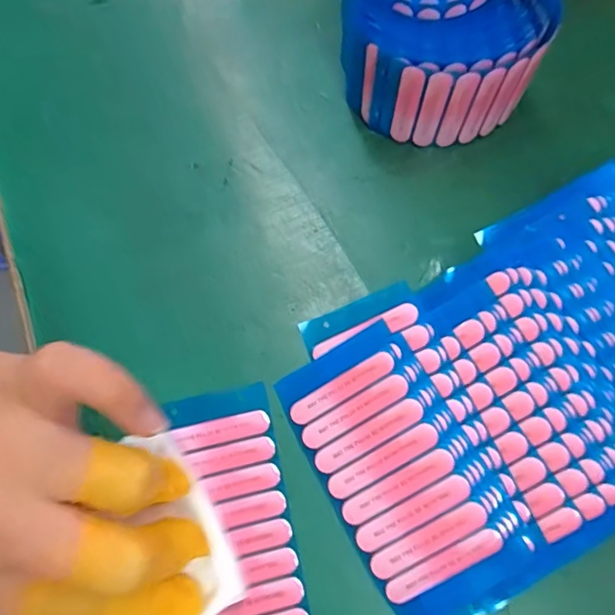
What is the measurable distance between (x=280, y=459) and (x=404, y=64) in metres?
0.178

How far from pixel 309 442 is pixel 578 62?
25.9cm

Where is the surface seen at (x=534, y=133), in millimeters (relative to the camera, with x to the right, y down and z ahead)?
(121, -92, 270)

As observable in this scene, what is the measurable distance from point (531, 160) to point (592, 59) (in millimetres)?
85

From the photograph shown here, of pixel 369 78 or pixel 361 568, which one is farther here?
pixel 369 78

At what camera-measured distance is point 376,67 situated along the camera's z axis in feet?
0.749

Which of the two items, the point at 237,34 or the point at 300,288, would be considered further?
the point at 237,34

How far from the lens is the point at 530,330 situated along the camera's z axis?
0.206 meters

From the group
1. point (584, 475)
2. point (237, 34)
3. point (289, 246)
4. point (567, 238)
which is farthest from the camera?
point (237, 34)

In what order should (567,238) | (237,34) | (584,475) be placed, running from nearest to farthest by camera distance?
(584,475), (567,238), (237,34)

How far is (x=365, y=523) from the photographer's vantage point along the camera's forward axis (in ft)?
0.685

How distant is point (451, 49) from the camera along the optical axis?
0.221m

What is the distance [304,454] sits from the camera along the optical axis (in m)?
0.222

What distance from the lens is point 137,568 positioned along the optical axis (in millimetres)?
157

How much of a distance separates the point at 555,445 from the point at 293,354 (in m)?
0.117

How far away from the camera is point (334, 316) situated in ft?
0.797

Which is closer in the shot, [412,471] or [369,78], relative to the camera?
[412,471]

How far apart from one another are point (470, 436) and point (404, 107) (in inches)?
5.99

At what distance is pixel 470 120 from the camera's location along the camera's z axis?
24.6cm

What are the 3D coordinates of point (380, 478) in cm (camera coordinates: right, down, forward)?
(3.1, 7.1, 21.0)

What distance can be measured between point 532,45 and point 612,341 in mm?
131

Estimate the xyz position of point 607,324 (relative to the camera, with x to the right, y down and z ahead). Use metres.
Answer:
(0.124, 0.007, 0.204)

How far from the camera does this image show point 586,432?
0.194 meters
